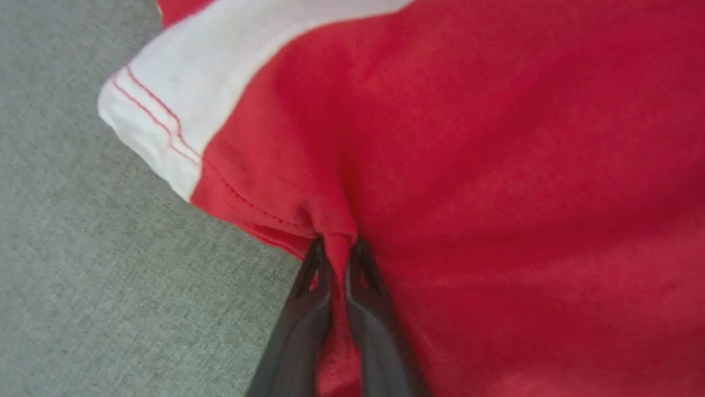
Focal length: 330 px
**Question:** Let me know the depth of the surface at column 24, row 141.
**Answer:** I'd estimate 0.126 m.

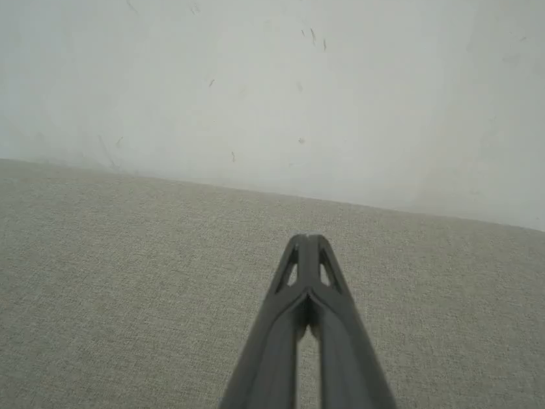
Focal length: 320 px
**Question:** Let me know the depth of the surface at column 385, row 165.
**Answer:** I'd estimate 0.525 m.

